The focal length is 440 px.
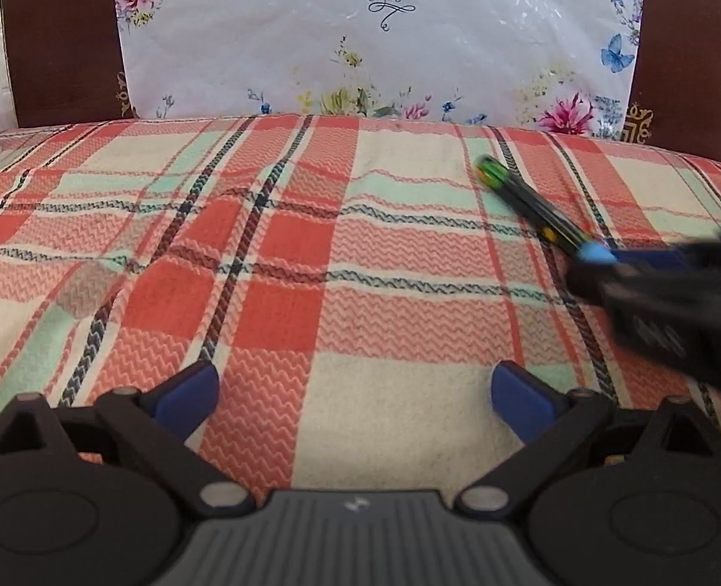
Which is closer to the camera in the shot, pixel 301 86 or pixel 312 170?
pixel 312 170

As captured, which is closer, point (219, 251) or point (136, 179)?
point (219, 251)

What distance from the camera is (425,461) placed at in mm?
126

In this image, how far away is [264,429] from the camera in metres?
0.133

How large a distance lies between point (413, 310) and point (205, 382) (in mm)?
87

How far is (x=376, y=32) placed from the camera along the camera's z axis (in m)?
0.319

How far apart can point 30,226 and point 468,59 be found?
0.350m

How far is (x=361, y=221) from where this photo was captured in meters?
0.218

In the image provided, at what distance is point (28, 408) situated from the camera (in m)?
0.074

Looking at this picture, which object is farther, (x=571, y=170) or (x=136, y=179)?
(x=571, y=170)

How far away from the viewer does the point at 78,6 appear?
0.288m

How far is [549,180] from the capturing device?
0.269 meters

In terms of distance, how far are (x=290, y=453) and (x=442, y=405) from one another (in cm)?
5.1

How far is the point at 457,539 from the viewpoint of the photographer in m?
0.053

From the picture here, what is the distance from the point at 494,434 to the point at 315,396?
5.9cm

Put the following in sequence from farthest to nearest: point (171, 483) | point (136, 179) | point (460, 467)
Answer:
1. point (136, 179)
2. point (460, 467)
3. point (171, 483)

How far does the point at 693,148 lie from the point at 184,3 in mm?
520

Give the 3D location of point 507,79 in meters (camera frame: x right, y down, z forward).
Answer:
(0.128, -0.182, 0.337)

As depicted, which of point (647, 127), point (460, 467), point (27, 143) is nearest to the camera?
point (460, 467)

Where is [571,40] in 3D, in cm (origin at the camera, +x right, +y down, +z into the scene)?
(18.6, -21.7, 30.9)

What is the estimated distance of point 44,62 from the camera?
0.322m

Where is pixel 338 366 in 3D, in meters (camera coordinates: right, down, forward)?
(-0.008, 0.025, 0.153)

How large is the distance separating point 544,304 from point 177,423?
150mm
